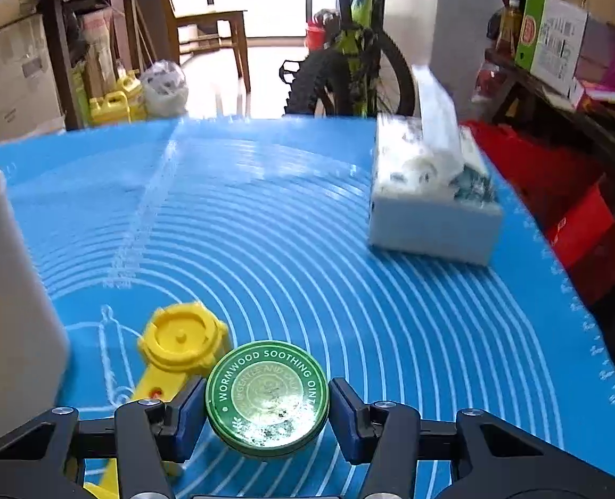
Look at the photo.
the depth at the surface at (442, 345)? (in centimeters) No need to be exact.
It's 22 centimeters away.

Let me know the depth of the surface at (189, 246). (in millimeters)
About 273 millimeters from the camera.

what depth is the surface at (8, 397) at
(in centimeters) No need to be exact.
About 12 centimeters.

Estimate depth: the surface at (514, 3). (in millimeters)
Roughly 837 millimeters.

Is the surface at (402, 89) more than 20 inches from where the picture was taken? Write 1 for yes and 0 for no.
1

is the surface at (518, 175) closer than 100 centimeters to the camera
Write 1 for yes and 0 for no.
1

